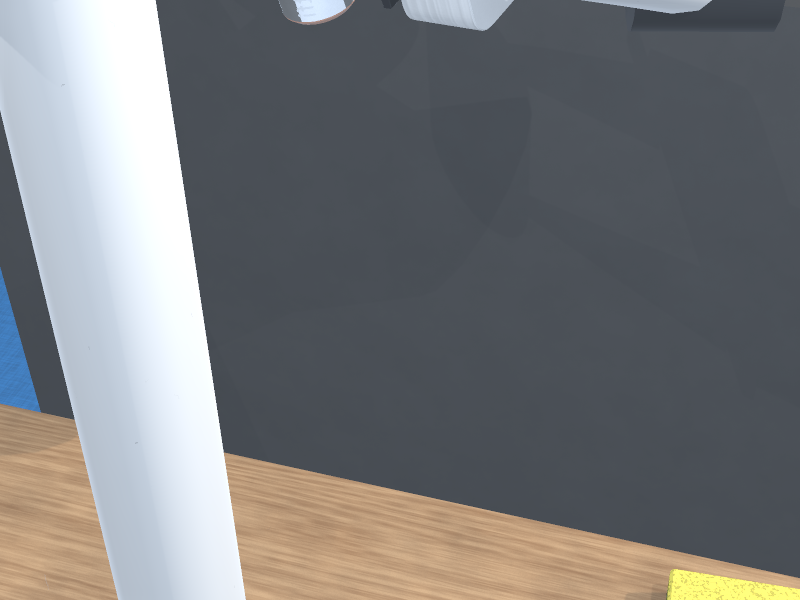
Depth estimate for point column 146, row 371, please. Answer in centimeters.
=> 44.9
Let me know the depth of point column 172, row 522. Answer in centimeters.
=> 49.4
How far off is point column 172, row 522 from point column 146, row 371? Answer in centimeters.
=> 7.6
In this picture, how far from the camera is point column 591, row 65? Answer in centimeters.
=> 94.4
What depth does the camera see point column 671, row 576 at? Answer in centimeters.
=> 77.1
